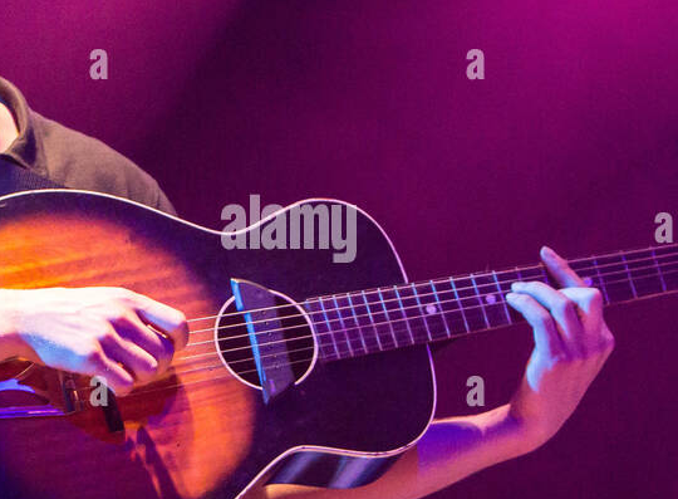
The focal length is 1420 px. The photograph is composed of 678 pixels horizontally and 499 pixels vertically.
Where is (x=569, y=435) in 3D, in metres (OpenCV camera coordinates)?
(0.61, 0.49, 3.78)

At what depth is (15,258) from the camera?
2408mm

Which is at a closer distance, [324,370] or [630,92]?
[324,370]

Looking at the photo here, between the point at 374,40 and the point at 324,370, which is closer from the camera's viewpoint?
the point at 324,370

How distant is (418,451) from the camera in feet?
9.04

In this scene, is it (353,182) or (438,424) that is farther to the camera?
(353,182)

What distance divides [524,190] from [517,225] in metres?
0.10

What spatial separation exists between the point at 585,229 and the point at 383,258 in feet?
3.95

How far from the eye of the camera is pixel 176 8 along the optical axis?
3648mm

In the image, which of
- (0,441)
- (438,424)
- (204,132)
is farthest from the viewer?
(204,132)

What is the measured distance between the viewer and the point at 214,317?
8.45 feet

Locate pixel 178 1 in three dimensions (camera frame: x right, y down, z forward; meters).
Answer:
(-0.41, -0.64, 3.65)

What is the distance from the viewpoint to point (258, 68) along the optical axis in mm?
3677

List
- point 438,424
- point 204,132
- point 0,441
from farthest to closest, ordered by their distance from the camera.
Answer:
1. point 204,132
2. point 438,424
3. point 0,441

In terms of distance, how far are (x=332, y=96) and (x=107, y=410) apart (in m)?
1.56

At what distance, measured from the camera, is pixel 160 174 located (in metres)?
3.61

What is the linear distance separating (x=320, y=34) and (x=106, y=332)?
1.72 meters

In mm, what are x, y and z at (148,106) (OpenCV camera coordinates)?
(-487, -366, 3621)

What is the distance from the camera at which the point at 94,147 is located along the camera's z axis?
109 inches

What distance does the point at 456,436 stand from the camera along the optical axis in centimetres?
280

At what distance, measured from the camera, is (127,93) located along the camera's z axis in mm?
3612

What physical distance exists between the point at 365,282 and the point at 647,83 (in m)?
1.48

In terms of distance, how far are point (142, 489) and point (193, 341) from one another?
11.8 inches
